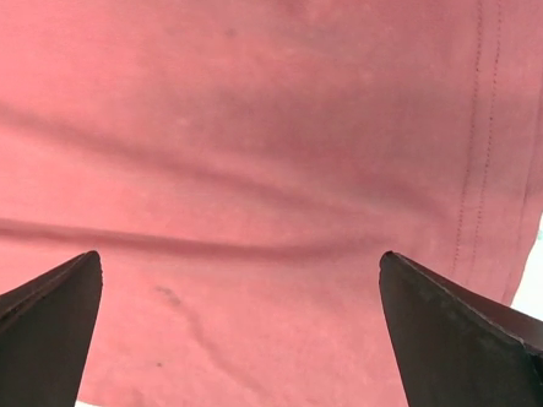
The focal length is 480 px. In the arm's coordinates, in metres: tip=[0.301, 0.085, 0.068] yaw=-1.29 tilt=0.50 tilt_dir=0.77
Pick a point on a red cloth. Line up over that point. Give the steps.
Red cloth: at (243, 98)
Spot straight below the gripper: (275, 187)
Offset right in the image ~ -0.014 m
Offset up in the image ~ 0.036 m
Image right, in the arm's axes = (cos(yaw), sin(yaw)) = (cos(-1.29), sin(-1.29)) = (0.277, -0.961)
Image up, in the arm's axes = (-sin(yaw), cos(yaw)) = (0.961, 0.277)
Move = offset right * image right + offset up * image up = -0.014 * (0.277, -0.961) + 0.036 * (0.961, 0.277) = (0.031, 0.023) m
New position = tip + move = (0.301, 0.085) + (0.031, 0.023) = (0.332, 0.108) m
Distance to move = sqrt(0.031**2 + 0.023**2) = 0.039 m
Lined up already (within 0.02 m)? 0.039 >= 0.02, so no
